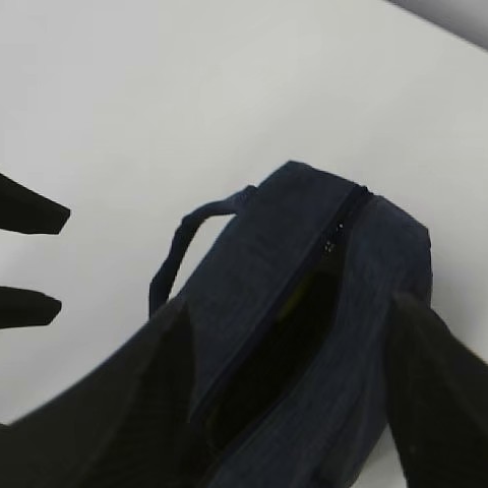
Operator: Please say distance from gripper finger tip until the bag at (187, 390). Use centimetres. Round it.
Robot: 3 cm
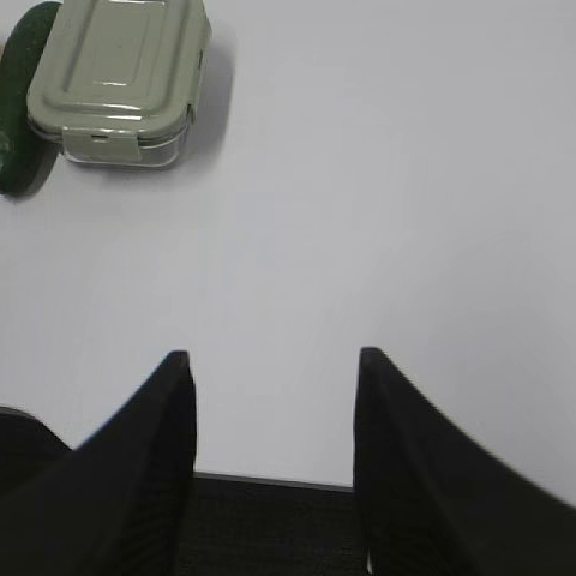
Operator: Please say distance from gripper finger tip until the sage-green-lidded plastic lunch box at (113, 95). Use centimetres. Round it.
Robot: 30 cm
